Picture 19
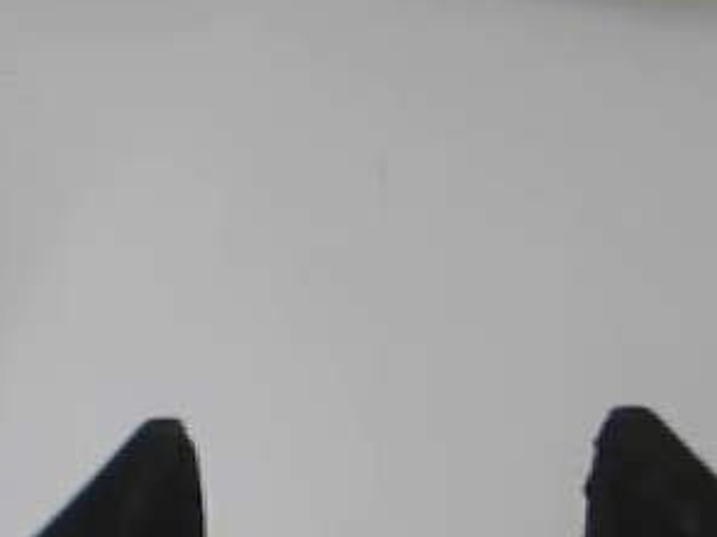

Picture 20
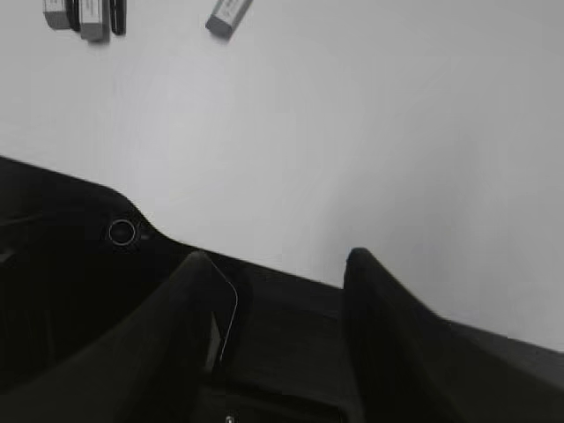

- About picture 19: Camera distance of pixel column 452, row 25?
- 49.2 centimeters
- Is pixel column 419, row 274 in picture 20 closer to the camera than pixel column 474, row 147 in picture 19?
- yes
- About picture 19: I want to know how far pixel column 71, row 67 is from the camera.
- 47.8 centimeters
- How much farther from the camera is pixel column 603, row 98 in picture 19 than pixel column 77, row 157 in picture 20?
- 16.2 centimeters
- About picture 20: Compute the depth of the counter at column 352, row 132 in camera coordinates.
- 30.6 centimeters
